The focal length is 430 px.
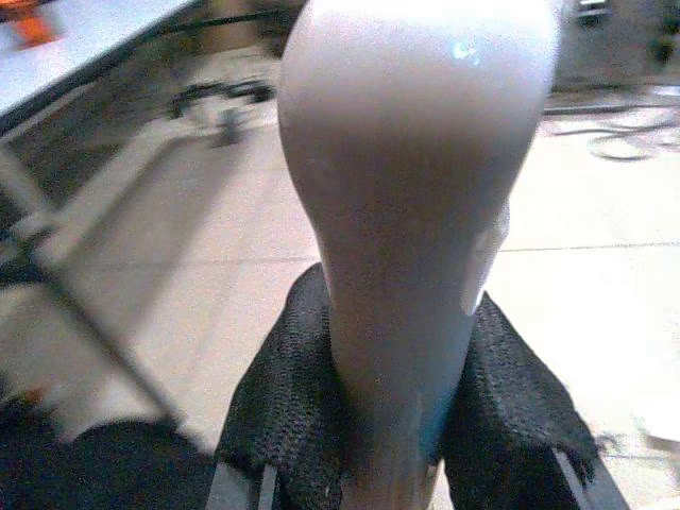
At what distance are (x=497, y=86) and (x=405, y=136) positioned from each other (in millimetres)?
14

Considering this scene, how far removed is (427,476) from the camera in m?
0.075

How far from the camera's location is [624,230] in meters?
1.088

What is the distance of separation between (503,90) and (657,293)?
1.095 m

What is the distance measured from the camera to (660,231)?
1.063m

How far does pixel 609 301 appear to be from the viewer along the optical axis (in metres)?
0.938

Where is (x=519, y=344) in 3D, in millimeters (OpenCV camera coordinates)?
(27, 14, 67)

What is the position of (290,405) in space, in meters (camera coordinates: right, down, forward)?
(-0.007, 0.020, 0.058)

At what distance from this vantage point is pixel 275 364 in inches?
2.48

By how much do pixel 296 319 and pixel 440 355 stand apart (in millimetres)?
23

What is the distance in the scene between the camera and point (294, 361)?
0.063 meters

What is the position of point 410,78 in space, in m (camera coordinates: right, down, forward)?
(0.009, -0.024, 0.058)

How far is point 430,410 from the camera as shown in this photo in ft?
0.203

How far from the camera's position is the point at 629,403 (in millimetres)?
773

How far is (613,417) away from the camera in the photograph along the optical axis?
0.760 metres

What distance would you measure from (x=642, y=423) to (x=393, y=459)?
884 millimetres

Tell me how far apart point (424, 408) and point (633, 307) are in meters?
1.051
